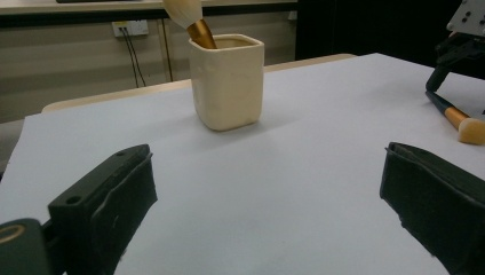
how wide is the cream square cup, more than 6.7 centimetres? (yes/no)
Yes.
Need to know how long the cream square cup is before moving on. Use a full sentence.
Lengthwise, the cream square cup comes in at around 13.3 centimetres.
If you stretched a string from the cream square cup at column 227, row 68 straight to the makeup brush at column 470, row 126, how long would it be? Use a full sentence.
The distance from the cream square cup at column 227, row 68 to the makeup brush at column 470, row 126 is 31.3 centimetres.
